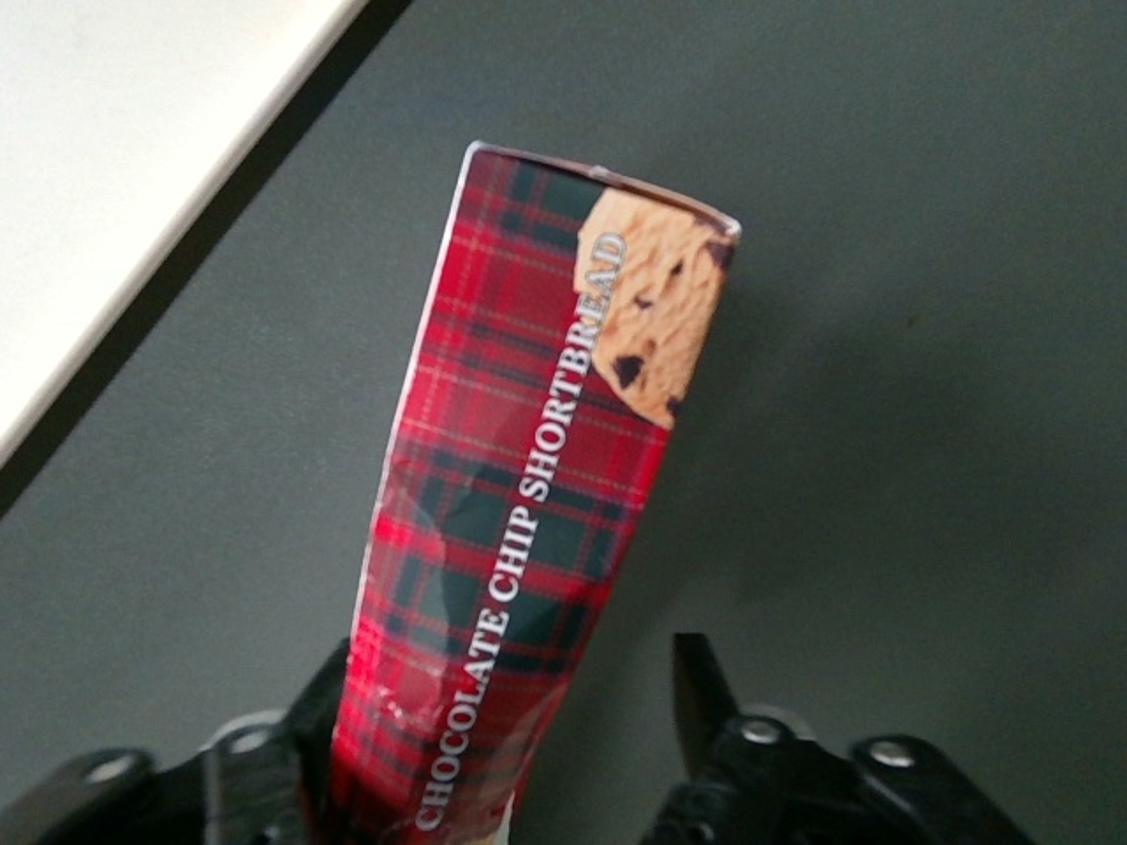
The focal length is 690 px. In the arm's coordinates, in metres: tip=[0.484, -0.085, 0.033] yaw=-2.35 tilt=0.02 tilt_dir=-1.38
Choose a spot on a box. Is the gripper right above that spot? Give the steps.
Box: pixel (529, 511)
Spot straight below the gripper: (517, 650)
Offset right in the picture ≈ 0.007 m
Offset up in the picture ≈ 0.052 m
Picture right, in the arm's axes = (cos(yaw), sin(yaw)) = (cos(-2.35), sin(-2.35)) = (-0.703, -0.711)
Picture up, in the arm's axes = (-sin(yaw), cos(yaw)) = (0.711, -0.703)
Move = offset right × picture right + offset up × picture up = 0.007 × (-0.703, -0.711) + 0.052 × (0.711, -0.703) = (0.032, -0.042) m
Goal = tip + move = (0.484, -0.085) + (0.032, -0.042) = (0.516, -0.127) m
Length of the move = √(0.032² + (-0.042)²) = 0.053 m
Lined up (within 0.02 m)? 0.053 ≥ 0.02, so no
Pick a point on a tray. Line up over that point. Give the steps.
Tray: pixel (125, 159)
Spot straight below the gripper: (517, 650)
Offset right in the picture ≈ -0.095 m
Offset up in the picture ≈ 0.119 m
Picture right, in the arm's axes = (cos(yaw), sin(yaw)) = (cos(-2.35), sin(-2.35)) = (-0.703, -0.711)
Picture up, in the arm's axes = (-sin(yaw), cos(yaw)) = (0.711, -0.703)
Move = offset right × picture right + offset up × picture up = -0.095 × (-0.703, -0.711) + 0.119 × (0.711, -0.703) = (0.151, -0.016) m
Goal = tip + move = (0.484, -0.085) + (0.151, -0.016) = (0.635, -0.101) m
Length of the move = √(0.151² + (-0.016)²) = 0.152 m
Already lined up (within 0.02 m)? 0.152 ≥ 0.02, so no
